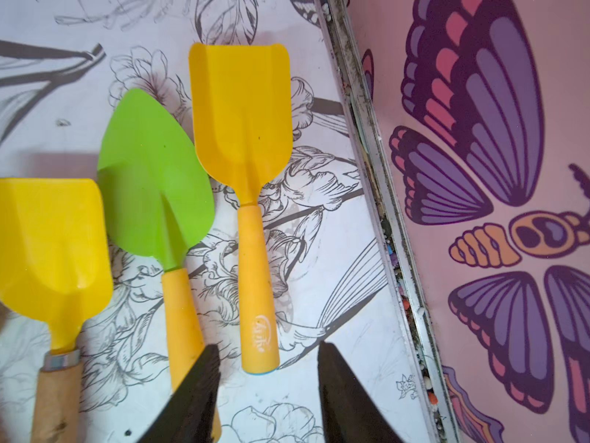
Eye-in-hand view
How far is the yellow shovel located at (x=239, y=115) from where the picture was taken? A rough figure will do. -> 0.17 m.
Which one is more in the foreground, pixel (x=236, y=209) or pixel (x=436, y=176)? -> Pixel (x=236, y=209).
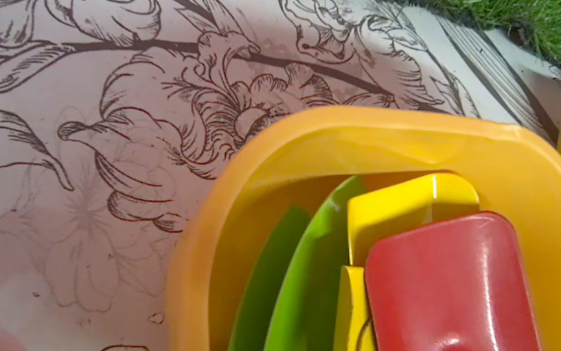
How far is the green plastic shovel located at (x=281, y=311) from where the picture was taken? A rough figure will do. -> 0.12 m.
Which one is more in the foreground, pixel (x=545, y=14) or pixel (x=287, y=298)? -> Pixel (x=287, y=298).
